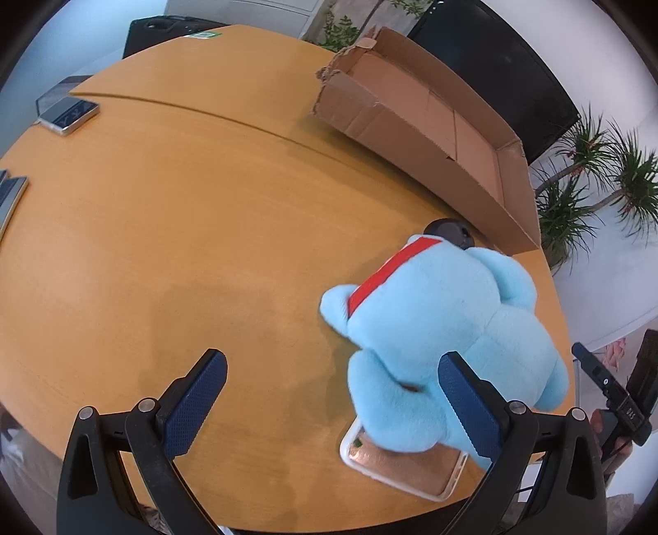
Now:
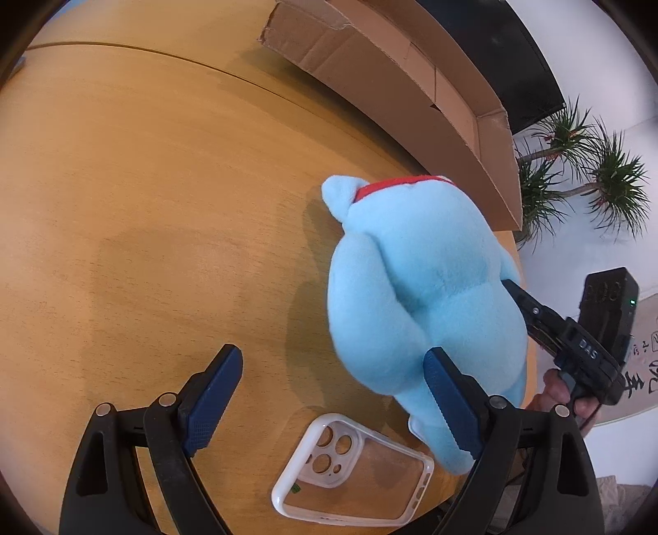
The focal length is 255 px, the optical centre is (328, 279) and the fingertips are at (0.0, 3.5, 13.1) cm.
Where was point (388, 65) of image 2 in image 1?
[411, 131]
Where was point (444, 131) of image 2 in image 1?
[462, 177]
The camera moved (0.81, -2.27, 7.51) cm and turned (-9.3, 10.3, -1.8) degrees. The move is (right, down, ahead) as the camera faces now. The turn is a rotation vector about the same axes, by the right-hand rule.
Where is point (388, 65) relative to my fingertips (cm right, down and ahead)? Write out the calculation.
In image 1: (411, 131)
Lens distortion: too large to triangulate
Estimated depth: about 16.6 cm
Right of the camera: about 5.5 cm
Down from the camera: about -19.5 cm
From the fingertips = (right, down, depth) - fingertips = (5.5, -19.5, 16.6) - (0.0, 3.5, 13.1) = (5.5, -23.0, 3.5) cm
If I closed now, would that point be between the fingertips? no
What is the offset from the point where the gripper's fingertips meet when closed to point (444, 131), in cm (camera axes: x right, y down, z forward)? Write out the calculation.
In image 1: (462, 177)
Lens distortion: too large to triangulate
Estimated depth: about 22.4 cm
Right of the camera: about 12.8 cm
Down from the camera: about -16.2 cm
From the fingertips = (right, down, depth) - fingertips = (12.8, -16.2, 22.4) - (0.0, 3.5, 13.1) = (12.8, -19.7, 9.3) cm
If I closed now, would that point be between the fingertips? no
